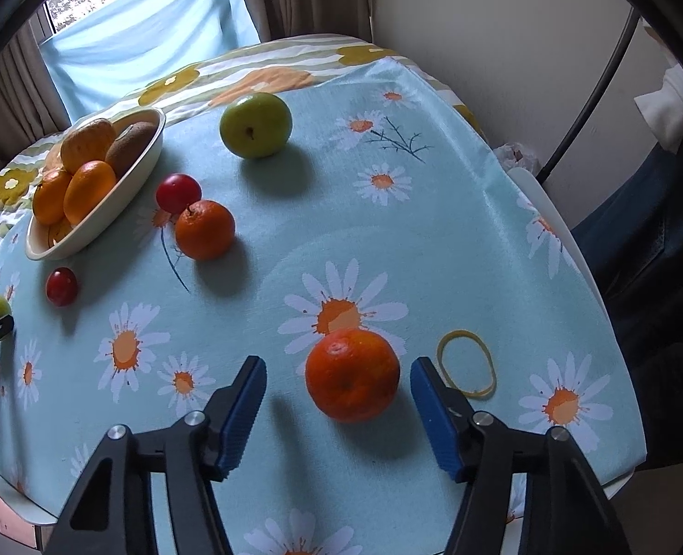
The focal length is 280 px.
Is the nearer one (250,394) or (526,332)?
(250,394)

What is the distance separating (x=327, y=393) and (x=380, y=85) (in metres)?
0.310

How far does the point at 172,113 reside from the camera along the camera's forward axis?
60.9 centimetres

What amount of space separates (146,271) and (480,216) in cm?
22.8

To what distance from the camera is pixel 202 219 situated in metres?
0.140

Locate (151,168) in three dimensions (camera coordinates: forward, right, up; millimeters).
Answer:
(190, -162, 97)

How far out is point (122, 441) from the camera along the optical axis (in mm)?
52

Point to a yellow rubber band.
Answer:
(467, 363)

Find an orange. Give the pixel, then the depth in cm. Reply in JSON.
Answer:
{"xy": [352, 372], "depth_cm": 10.0}

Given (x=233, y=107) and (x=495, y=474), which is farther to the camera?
(x=233, y=107)

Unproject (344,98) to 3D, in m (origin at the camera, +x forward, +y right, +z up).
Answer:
(0.246, 0.003, 0.182)

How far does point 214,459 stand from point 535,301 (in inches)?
6.61

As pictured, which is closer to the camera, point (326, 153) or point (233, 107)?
point (233, 107)

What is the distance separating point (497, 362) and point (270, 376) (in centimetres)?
11.6

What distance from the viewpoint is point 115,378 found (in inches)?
4.94

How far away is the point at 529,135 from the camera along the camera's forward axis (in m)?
0.546

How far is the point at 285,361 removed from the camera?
132 millimetres

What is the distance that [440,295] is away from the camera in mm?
146

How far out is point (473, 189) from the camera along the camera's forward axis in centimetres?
18.2
